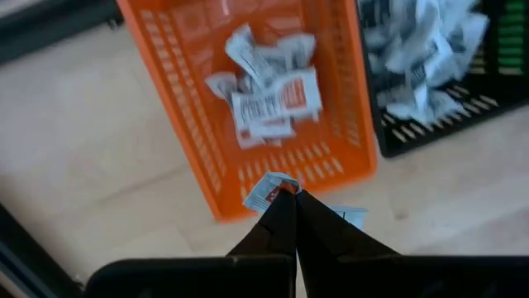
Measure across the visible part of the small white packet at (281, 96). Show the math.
Real span: about 6.2 cm
Edges: (233, 108), (318, 88)
Span in the image = sqrt((318 - 233)^2 + (108 - 88)^2) = 87 px
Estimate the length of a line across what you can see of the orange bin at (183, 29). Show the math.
Real span: about 11.2 cm
Edges: (166, 111), (365, 82)
Span in the image = sqrt((365 - 166)^2 + (111 - 82)^2) = 201 px
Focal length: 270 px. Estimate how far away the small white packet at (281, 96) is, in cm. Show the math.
Depth = focal length * real span / span in the image = 270 * 6.2 / 87 = 19.2 cm
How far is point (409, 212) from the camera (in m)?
0.267
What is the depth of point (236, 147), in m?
0.216
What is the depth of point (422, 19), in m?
0.143
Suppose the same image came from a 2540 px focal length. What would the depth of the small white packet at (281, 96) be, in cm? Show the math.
Depth = focal length * real span / span in the image = 2540 * 6.2 / 87 = 181.0 cm
